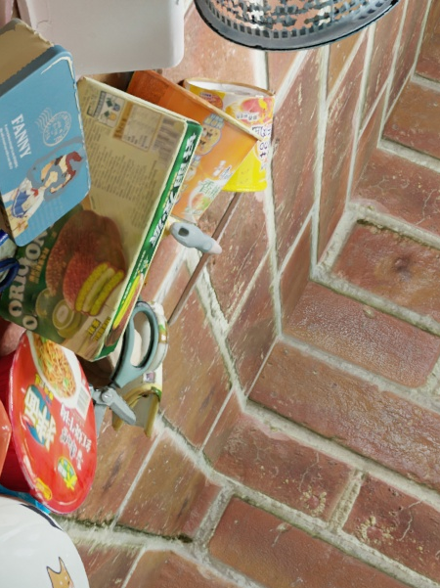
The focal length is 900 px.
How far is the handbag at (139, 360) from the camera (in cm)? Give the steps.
Edge pixels: (152, 302), (134, 425)
True size ≈ 16.6 cm
Apparent size = √((152 - 134)² + (425 - 302)²) = 124 px
Distance from the camera = focal length · true size / apparent size = 900 · 16.6 / 124 = 120.5 cm
